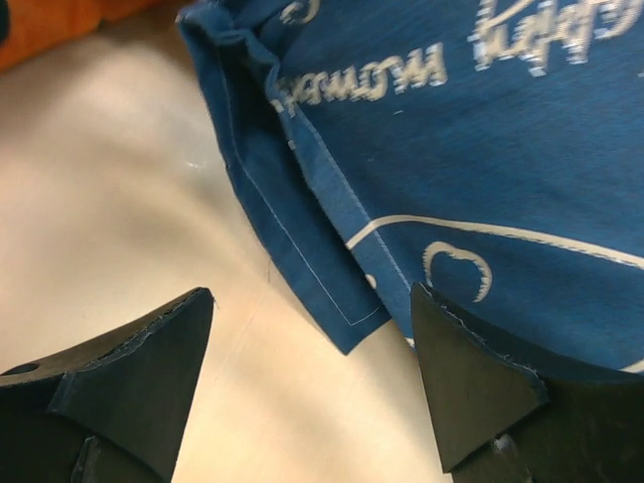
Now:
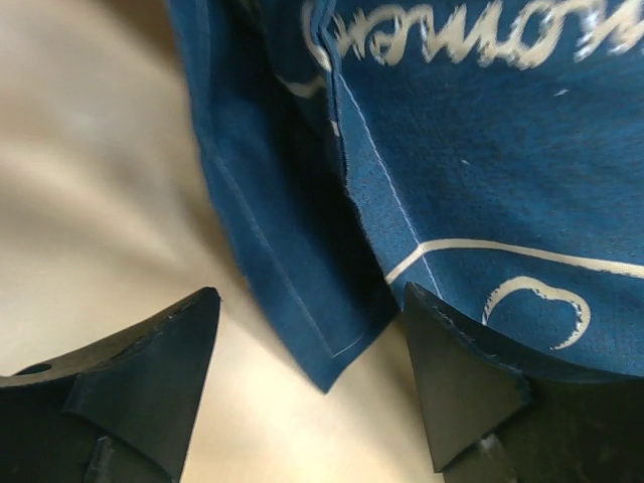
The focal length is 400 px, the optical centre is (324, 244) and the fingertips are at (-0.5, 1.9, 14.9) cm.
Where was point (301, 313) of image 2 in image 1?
[316, 283]
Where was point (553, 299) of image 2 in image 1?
[461, 259]
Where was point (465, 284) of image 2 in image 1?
[406, 251]
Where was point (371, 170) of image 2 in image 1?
[327, 170]
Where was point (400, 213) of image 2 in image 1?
[353, 199]
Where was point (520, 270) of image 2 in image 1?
[434, 236]
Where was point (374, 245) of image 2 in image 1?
[333, 220]
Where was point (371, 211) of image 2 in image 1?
[328, 197]
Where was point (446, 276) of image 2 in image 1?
[394, 245]
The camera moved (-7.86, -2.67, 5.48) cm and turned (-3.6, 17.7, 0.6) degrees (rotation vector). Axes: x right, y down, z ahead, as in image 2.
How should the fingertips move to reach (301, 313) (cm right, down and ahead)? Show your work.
Same point in image 1: (316, 283)
Lens distortion: small
Without the rotation = (316, 283) rotated by (3.6, -17.7, -0.6) degrees = (188, 260)
Parallax in x = 188 − 301 = -113 px
Pixels from centre = 188 − 324 = -136 px
Depth = (focal length × move right − pixels from centre × move ahead) ÷ parallax = (400 × (-7.86) − (-136) × 5.48) ÷ (-113) = (-3144 − (-745.28)) ÷ (-113) = -2398.72 ÷ (-113) = 21.2 cm
Right of the camera = (x − centre x) × depth ÷ focal length = (301 − 324) × 21.2 ÷ 400 = -1.2 cm
Down from the camera = (y − centre y) × depth ÷ focal length = (313 − 244) × 21.2 ÷ 400 = 3.7 cm
From the fingertips = (right, down, depth) − fingertips = (-1.2, 3.7, 21.2) − (-0.5, 1.9, 14.9) = (-0.7, 1.8, 6.3) cm
Between the fingers? no
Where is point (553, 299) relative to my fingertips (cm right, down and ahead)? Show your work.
Same point in image 1: (461, 259)
Lens distortion: small
Without the rotation = (461, 259) rotated by (3.6, -17.7, -0.6) degrees = (332, 233)
Parallax in x = 332 − 553 = -221 px
Pixels from centre = 332 − 324 = 8 px
Depth = (focal length × move right − pixels from centre × move ahead) ÷ parallax = (400 × (-7.86) − 8 × 5.48) ÷ (-221) = (-3144 − 43.84) ÷ (-221) = -3187.84 ÷ (-221) = 14.4 cm
Right of the camera ≈ 8.4 cm
Down from the camera ≈ 2.0 cm
From the fingertips = (right, down, depth) − fingertips = (8.4, 2.0, 14.4) − (-0.5, 1.9, 14.9) = (8.9, 0.1, -0.5) cm
Between the fingers? no
